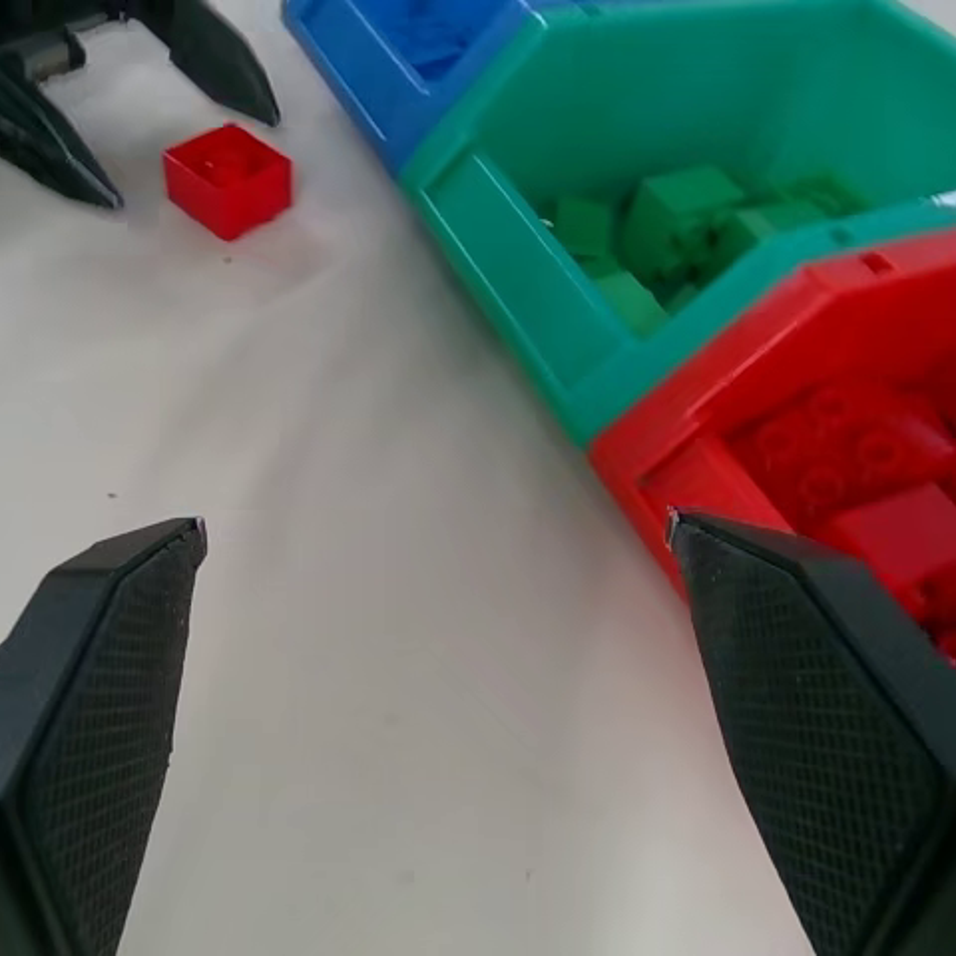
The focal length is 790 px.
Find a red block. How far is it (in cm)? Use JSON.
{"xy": [230, 180], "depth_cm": 28.1}
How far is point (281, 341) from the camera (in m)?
0.256
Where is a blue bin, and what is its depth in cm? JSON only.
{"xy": [399, 60], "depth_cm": 27.3}
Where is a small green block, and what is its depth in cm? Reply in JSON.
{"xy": [628, 297], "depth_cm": 22.7}
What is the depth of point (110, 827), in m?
0.069
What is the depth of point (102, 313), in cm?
25.9
